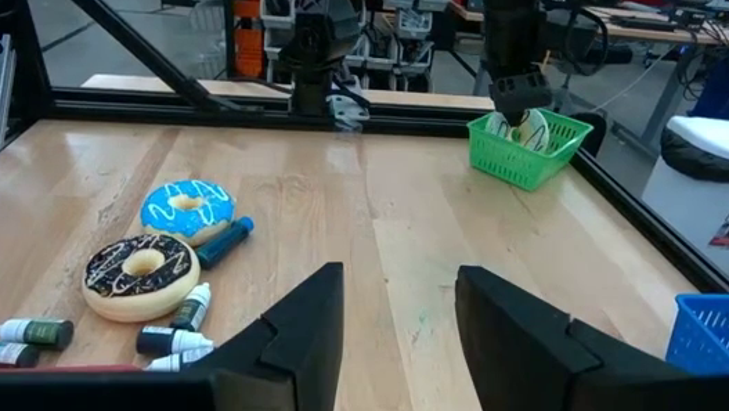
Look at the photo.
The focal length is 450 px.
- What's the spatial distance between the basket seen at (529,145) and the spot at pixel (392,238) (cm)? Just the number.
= 24.1
